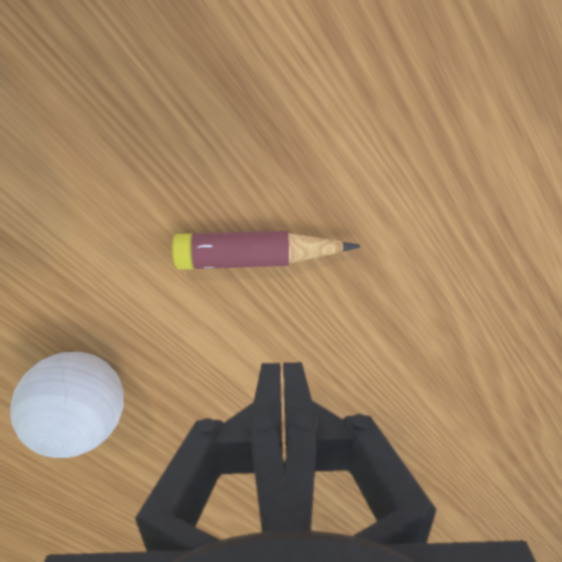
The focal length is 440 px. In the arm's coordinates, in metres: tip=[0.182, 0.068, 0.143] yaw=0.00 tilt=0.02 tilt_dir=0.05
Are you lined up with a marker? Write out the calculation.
Marker: pixel (250, 249)
Going straight down, the gripper lands at: (275, 259)
Error right in the picture ≈ -0.012 m
Error up in the picture ≈ 0.005 m
Picture right, in the arm's axes = (cos(yaw), sin(yaw)) = (cos(0.00), sin(0.00)) = (1.000, 0.000)
Picture up, in the arm's axes = (-sin(yaw), cos(yaw)) = (0.000, 1.000)
Move = error right × picture right + error up × picture up = -0.012 × (1.000, 0.000) + 0.005 × (0.000, 1.000) = (-0.012, 0.005) m
Goal = tip + move = (0.182, 0.068) + (-0.012, 0.005) = (0.170, 0.073) m
Distance to move = √((-0.012)² + 0.005²) = 0.013 m
Lined up (within 0.02 m)? 0.013 < 0.02, so yes
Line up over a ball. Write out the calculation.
Ball: pixel (66, 404)
Going straight down, the gripper lands at: (275, 259)
Error right in the picture ≈ -0.107 m
Error up in the picture ≈ -0.062 m
Picture right, in the arm's axes = (cos(yaw), sin(yaw)) = (cos(0.00), sin(0.00)) = (1.000, 0.000)
Picture up, in the arm's axes = (-sin(yaw), cos(yaw)) = (0.000, 1.000)
Move = error right × picture right + error up × picture up = -0.107 × (1.000, 0.000) + (-0.062) × (0.000, 1.000) = (-0.107, -0.062) m
Goal = tip + move = (0.182, 0.068) + (-0.107, -0.062) = (0.075, 0.006) m
Distance to move = √((-0.107)² + (-0.062)²) = 0.124 m
Lined up already (within 0.02 m)? 0.124 ≥ 0.02, so no
